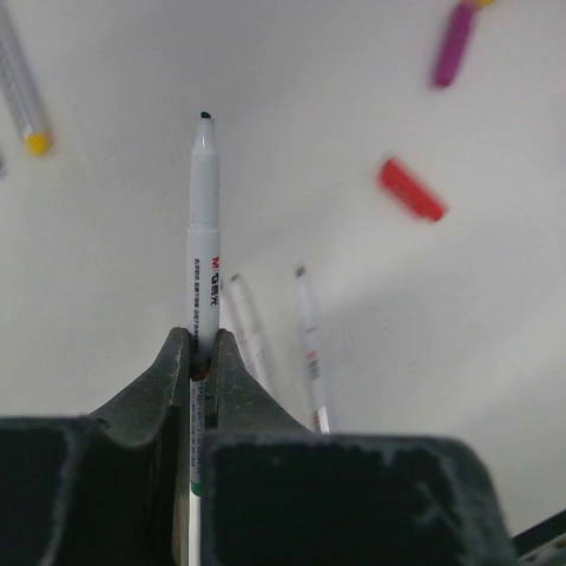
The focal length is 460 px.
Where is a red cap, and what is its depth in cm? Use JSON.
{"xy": [410, 189], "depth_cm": 23.9}
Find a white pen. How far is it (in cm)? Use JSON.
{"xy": [204, 223], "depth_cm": 13.0}
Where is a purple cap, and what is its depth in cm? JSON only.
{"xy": [455, 44], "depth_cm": 23.5}
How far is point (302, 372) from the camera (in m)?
0.25
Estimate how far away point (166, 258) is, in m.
0.23
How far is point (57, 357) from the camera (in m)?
0.23
